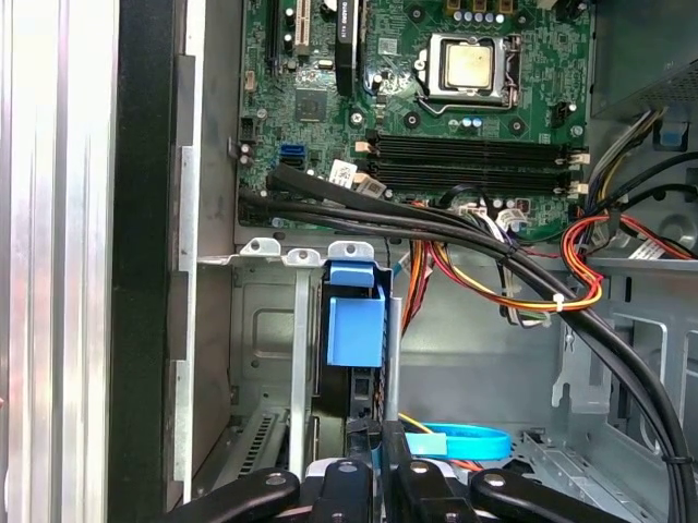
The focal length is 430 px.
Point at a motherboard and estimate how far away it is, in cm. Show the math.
Location: (400, 100)
Edge pixels: (241, 110), (584, 119)
Apparent size = sqrt((584 - 241)^2 + (119 - 110)^2) = 343 px
Real size: about 24.5 cm
Distance = focal length * real size / apparent size = 430 * 24.5 / 343 = 30.7 cm
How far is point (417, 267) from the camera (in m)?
0.250
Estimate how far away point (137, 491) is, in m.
0.148
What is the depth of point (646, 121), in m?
0.292
